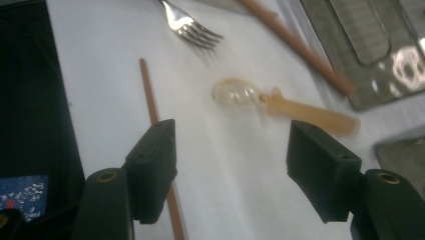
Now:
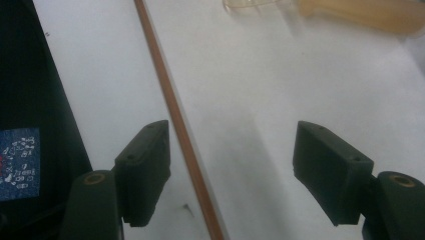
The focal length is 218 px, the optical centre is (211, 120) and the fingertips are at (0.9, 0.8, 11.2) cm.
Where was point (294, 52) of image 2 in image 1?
[262, 139]
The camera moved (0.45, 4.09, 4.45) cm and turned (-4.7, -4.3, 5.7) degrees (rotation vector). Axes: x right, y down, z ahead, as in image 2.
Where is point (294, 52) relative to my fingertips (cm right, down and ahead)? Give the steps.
In image 1: (262, 139)
Lens distortion: small
Corrected for the turn = (262, 139) rotated by (4.7, 4.3, -5.7) degrees = (280, 115)
Parallax in y = 115 - 52 = 63 px
Pixels from centre = 115 - 120 = -5 px
Depth = (focal length · move down - pixels from centre · move ahead) / parallax = (218 · 4.09 - (-5) · 4.45) / 63 = (891.62 - (-22.25)) / 63 = 913.87 / 63 = 14.5 cm
Right of the camera = (x - centre x) · depth / focal length = (294 - 211) · 14.5 / 218 = 5.5 cm
Down from the camera = (y - centre y) · depth / focal length = (52 - 120) · 14.5 / 218 = -4.5 cm
From the fingertips = (right, down, depth) - fingertips = (5.5, -4.5, 14.5) - (0.9, 0.8, 11.2) = (4.6, -5.3, 3.3) cm
Between the fingers? no
